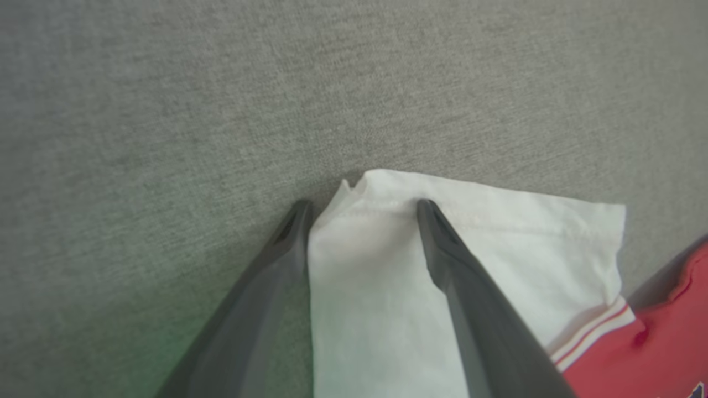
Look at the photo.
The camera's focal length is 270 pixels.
**Question:** How far into the scene is the spot at (227, 280), counting from the camera?
A) 9.3 cm B) 18.1 cm C) 4.8 cm D) 2.4 cm
**Answer:** A

**Question:** Measure how far the spot at (331, 139) and the spot at (227, 280) are from each other.
A) 9.9 cm B) 6.1 cm
**Answer:** B

**Question:** what is distance between the spot at (368, 100) and the spot at (286, 60)
A) 0.7 cm B) 1.5 cm C) 0.3 cm D) 3.1 cm
**Answer:** D

